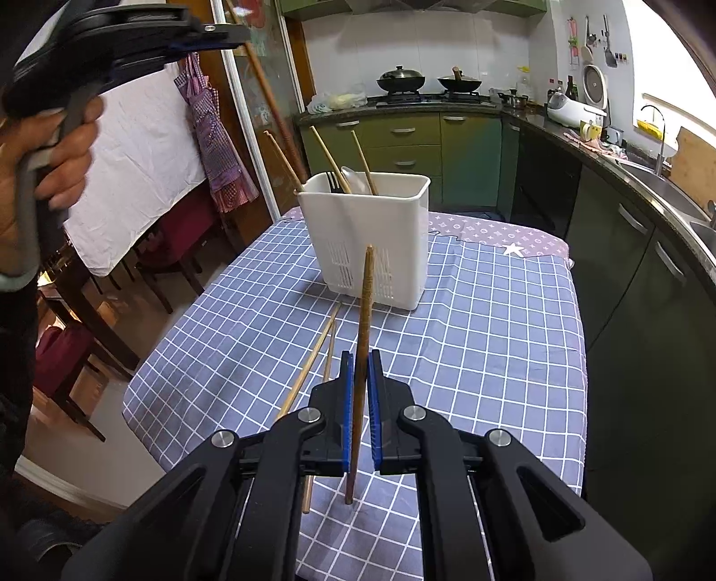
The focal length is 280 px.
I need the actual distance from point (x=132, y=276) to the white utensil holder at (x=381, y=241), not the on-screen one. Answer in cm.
They're about 283.7 centimetres apart.
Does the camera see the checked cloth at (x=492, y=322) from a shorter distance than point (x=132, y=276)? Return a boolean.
true
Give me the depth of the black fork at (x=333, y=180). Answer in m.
Approximately 0.322 metres.
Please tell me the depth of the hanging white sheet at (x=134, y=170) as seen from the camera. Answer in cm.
Maybe 73.4 centimetres.
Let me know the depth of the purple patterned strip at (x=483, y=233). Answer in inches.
I'd say 17.6 inches.
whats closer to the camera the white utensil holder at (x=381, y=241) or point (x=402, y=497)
That would be point (x=402, y=497).
